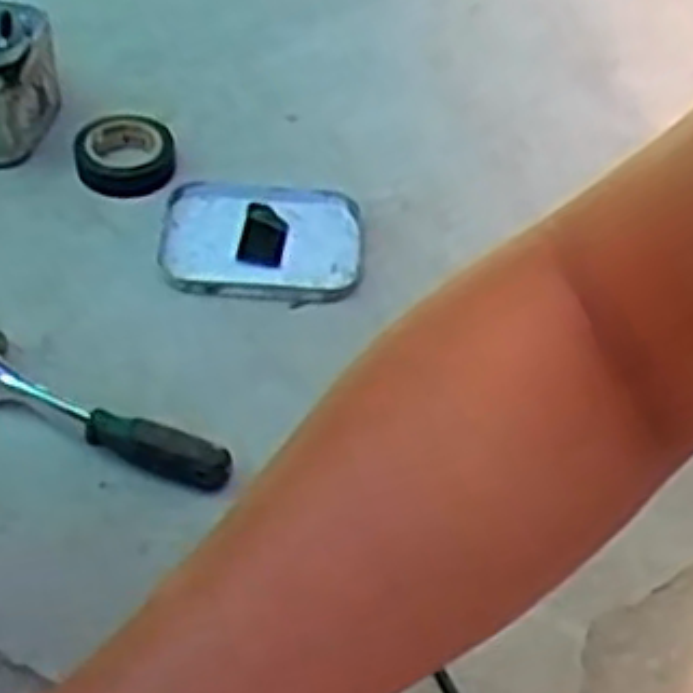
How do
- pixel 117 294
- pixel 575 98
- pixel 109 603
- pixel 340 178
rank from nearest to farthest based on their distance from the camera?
pixel 109 603 → pixel 117 294 → pixel 340 178 → pixel 575 98

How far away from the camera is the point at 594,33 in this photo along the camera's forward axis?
0.871 meters

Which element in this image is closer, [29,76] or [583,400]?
[583,400]

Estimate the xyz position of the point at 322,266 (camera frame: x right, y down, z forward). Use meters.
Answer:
(-0.013, -0.043, 0.698)

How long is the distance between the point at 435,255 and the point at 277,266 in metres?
0.090

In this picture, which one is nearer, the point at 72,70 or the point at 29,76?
the point at 29,76

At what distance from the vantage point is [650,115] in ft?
2.717

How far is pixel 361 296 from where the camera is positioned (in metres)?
0.692

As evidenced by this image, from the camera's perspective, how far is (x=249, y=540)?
0.320 metres

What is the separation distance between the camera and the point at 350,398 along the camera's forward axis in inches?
13.13

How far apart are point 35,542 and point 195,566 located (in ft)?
0.934

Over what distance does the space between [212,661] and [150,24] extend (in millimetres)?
613

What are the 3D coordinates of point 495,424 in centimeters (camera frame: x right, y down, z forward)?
(3.7, 2.0, 32.2)

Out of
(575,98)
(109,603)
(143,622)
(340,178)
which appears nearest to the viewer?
(143,622)

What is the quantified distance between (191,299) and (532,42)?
32.4 cm

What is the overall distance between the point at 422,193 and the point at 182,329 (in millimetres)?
179

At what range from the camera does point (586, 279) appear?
320 millimetres

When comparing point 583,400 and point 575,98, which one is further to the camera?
point 575,98

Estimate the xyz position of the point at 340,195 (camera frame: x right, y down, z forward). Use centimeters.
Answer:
(-0.4, -8.5, 73.8)

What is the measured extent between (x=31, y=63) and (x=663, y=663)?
1.526ft

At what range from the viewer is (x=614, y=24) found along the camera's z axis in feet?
2.884

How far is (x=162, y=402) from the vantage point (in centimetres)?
63.2

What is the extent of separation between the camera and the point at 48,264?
67.9cm
